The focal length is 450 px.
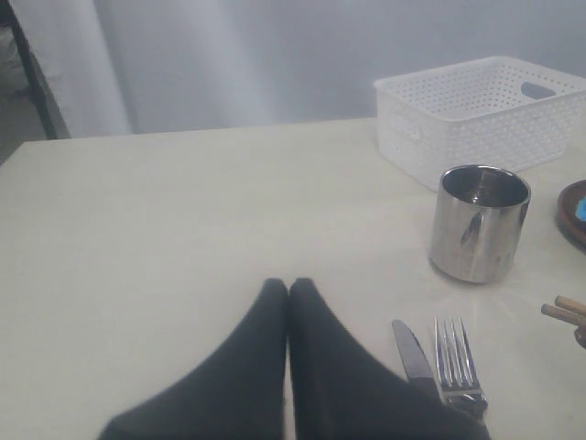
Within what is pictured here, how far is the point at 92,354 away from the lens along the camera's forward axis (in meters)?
0.346

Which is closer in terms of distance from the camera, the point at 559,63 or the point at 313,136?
the point at 313,136

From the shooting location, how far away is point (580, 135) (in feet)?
1.999

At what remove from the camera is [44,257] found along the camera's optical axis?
1.469ft

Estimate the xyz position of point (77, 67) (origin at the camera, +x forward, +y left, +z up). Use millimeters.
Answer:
(735, 346, 214)

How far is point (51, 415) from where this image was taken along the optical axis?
30.7cm

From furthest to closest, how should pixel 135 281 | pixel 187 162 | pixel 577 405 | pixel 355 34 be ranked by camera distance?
pixel 355 34, pixel 187 162, pixel 135 281, pixel 577 405

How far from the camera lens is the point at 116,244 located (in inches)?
18.12

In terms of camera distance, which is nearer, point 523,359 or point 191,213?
point 523,359

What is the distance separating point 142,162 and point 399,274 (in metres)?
0.383

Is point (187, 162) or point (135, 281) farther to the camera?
point (187, 162)

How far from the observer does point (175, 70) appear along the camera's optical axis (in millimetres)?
759

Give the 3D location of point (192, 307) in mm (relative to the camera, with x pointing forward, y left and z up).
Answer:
(379, 83, -90)

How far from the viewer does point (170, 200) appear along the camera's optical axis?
526mm

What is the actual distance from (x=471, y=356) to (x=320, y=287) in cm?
12.4

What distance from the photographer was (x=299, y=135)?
0.663 meters

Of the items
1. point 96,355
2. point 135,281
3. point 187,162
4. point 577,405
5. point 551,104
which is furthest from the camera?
point 187,162

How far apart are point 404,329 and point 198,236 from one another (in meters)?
0.226

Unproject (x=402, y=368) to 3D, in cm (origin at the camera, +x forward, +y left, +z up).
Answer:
(31.4, -7.7, -11.7)

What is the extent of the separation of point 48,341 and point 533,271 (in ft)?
1.326

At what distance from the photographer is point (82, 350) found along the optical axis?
35.0 centimetres

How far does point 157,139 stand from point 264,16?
258mm

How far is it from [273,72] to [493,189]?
1.539ft
